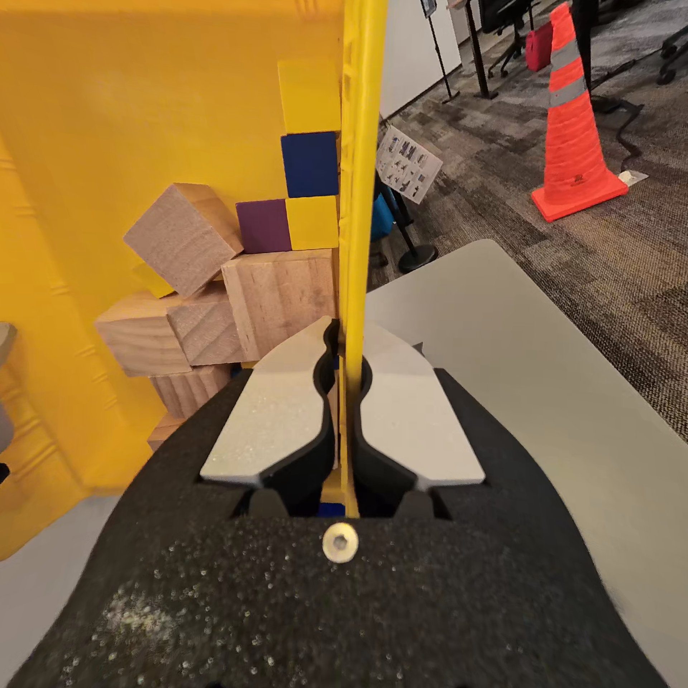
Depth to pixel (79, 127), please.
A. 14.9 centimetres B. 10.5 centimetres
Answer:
A
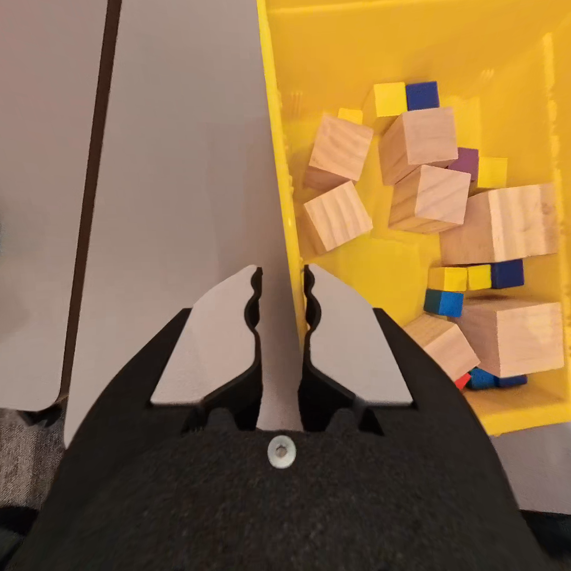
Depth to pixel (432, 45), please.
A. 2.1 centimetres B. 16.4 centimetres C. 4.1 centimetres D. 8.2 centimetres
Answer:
B
